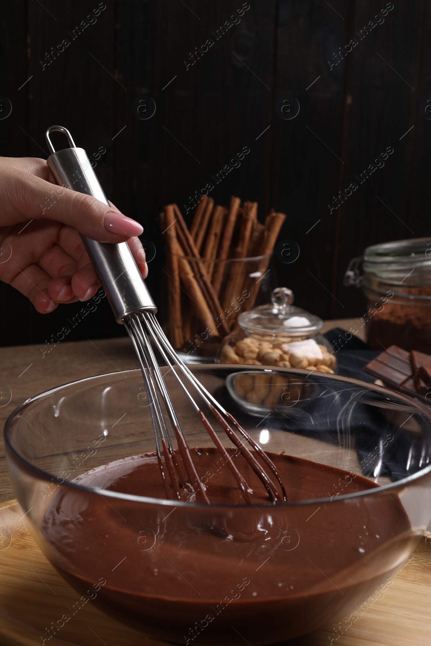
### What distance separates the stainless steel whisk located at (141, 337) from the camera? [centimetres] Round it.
51 cm.

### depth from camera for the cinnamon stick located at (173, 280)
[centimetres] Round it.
82 cm.

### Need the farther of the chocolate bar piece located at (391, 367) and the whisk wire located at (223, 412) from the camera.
The chocolate bar piece.

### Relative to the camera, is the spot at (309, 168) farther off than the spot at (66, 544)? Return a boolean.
True

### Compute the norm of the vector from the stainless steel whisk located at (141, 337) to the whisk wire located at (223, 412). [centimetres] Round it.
6 cm.

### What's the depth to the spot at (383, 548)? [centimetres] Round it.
44 cm.

